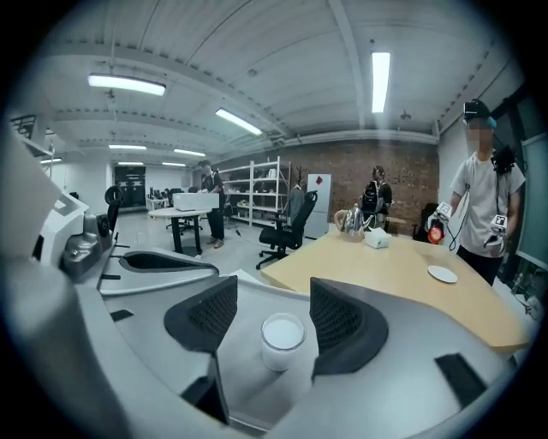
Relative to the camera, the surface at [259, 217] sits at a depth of 413 centimeters.
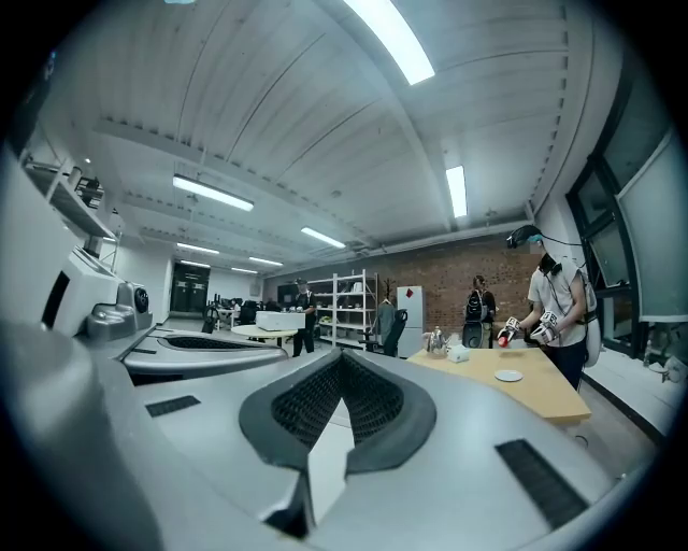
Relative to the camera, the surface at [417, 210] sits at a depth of 275 centimeters.
